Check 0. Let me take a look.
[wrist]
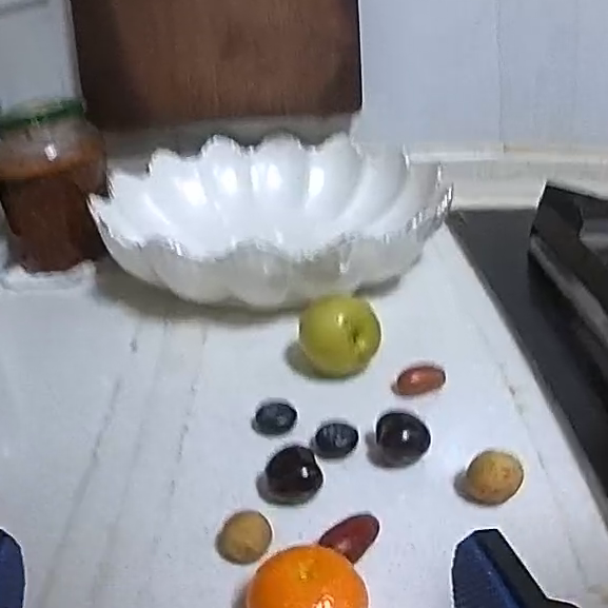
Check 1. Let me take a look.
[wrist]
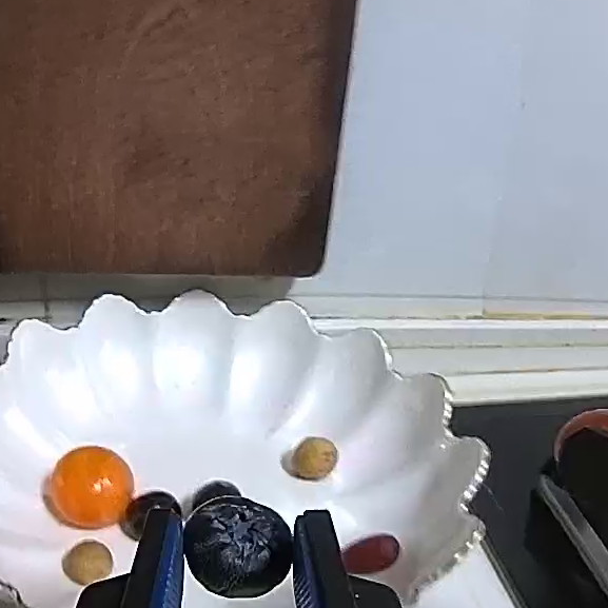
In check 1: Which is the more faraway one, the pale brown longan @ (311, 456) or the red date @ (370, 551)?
pale brown longan
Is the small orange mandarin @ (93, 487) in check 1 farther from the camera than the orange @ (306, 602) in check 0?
Yes.
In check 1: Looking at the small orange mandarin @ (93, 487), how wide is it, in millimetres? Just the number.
43
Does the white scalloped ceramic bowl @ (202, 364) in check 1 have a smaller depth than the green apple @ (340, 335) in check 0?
No.
